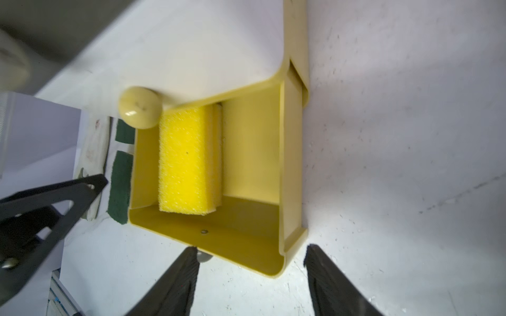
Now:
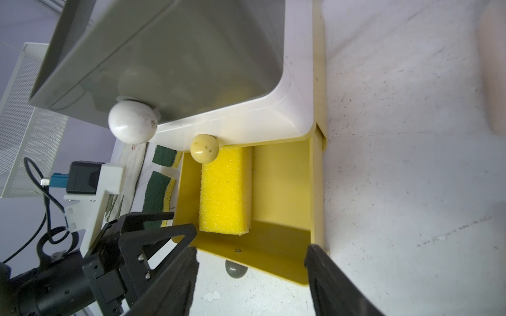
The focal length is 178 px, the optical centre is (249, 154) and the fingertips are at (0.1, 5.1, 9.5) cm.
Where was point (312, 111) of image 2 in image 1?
[282, 41]
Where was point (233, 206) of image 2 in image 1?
[195, 182]
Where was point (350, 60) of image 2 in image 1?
out of view
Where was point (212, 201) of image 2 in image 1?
[172, 176]
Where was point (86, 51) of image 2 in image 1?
out of view
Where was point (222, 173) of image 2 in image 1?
[181, 142]
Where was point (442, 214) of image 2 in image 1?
[452, 172]
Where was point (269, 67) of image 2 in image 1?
out of view
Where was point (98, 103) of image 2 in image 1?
out of view
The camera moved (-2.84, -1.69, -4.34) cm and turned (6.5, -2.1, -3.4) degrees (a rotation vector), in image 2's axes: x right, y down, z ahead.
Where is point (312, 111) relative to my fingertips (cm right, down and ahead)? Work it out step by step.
Same point in image 1: (282, 41)
Lens distortion: small
With the camera's turn undone = (282, 41) rotated by (-6.5, 2.1, 3.4) degrees = (292, 69)
Shift in y = 69 - 111 = -42 px
Pixels from centre = 69 - 154 = -85 px
Depth = (focal length * move down - pixels from centre * move ahead) / shift = (178 * (-1.69) - (-85) * (-4.34)) / (-42) = (-300.82 - 368.9) / (-42) = -669.72 / (-42) = 15.9 cm
Right of the camera: about 5.6 cm
Down from the camera: about -3.6 cm
Offset = (right, down, depth) - fingertips = (5.6, -3.6, 15.9) - (0.1, 5.1, 9.5) = (5.5, -8.7, 6.4) cm
Would closing now pinch that exact spot? no
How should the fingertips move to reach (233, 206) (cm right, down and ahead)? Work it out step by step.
Same point in image 1: (195, 182)
Lens distortion: small
With the camera's turn undone = (195, 182) rotated by (-6.5, 2.1, 3.4) degrees = (199, 200)
Shift in x = 199 - 233 = -34 px
Pixels from centre = 199 - 249 = -50 px
Depth = (focal length * move right - pixels from centre * move ahead) / shift = (178 * (-2.84) - (-50) * (-4.34)) / (-34) = (-505.52 - 217) / (-34) = -722.52 / (-34) = 21.3 cm
Right of the camera: about -1.9 cm
Down from the camera: about 5.9 cm
Offset = (right, down, depth) - fingertips = (-1.9, 5.9, 21.3) - (0.1, 5.1, 9.5) = (-2.0, 0.8, 11.8) cm
Would closing now pinch that exact spot? no
